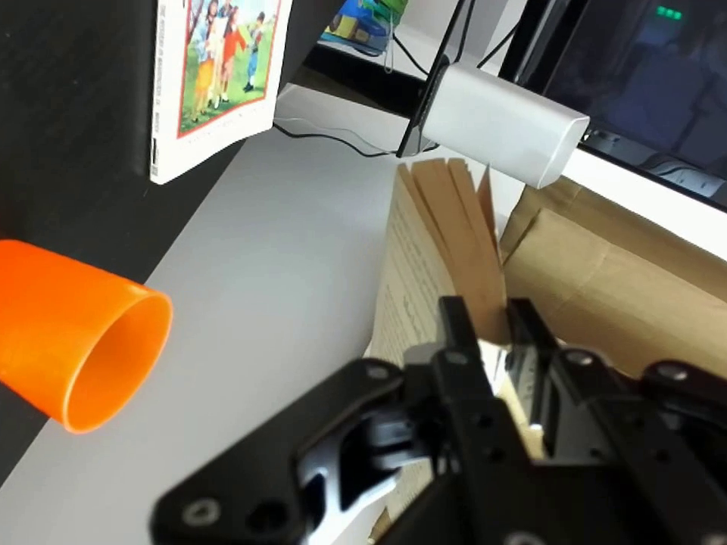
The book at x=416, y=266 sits 8 inches from the camera.
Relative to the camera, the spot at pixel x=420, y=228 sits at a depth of 8 inches.
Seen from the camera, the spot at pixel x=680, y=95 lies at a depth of 30 inches.
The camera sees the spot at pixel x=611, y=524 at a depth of 3 inches.
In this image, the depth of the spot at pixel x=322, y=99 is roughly 40 inches.
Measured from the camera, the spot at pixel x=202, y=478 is 4 inches away.
